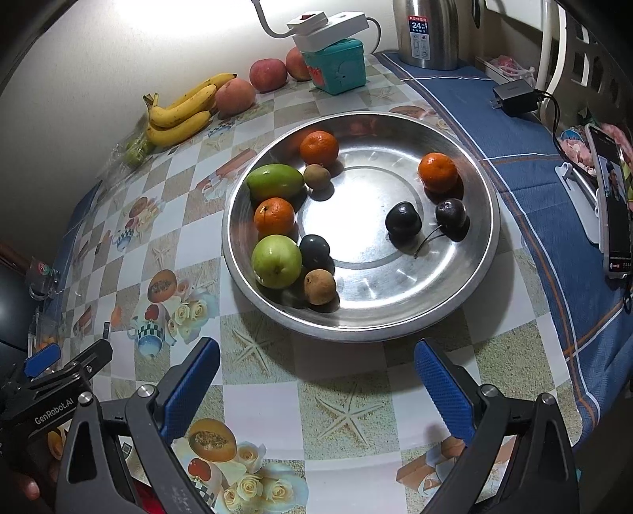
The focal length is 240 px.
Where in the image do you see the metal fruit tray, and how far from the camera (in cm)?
(454, 277), 15.7 cm

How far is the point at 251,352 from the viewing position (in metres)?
0.188

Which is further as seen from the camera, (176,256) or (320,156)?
(176,256)

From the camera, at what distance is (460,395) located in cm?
6.4

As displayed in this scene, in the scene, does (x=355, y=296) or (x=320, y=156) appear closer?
(x=355, y=296)

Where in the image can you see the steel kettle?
(429, 34)

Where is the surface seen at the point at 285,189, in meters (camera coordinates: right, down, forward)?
(-0.028, -0.077, 0.217)

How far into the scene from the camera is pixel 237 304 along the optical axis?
8.22 inches

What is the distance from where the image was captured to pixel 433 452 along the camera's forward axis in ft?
0.382

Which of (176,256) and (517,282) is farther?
(176,256)

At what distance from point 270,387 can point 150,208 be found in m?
0.331

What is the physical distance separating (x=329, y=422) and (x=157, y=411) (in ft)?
0.420

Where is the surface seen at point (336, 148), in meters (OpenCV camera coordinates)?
(0.022, -0.126, 0.225)

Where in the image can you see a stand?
(580, 205)

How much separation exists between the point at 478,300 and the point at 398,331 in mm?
83

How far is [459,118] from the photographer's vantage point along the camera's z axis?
0.768 feet

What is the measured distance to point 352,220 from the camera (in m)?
0.212

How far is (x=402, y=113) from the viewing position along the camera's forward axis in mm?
257

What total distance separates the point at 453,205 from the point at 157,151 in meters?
0.572

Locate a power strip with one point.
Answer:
[328,24]

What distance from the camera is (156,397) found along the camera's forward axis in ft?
0.203
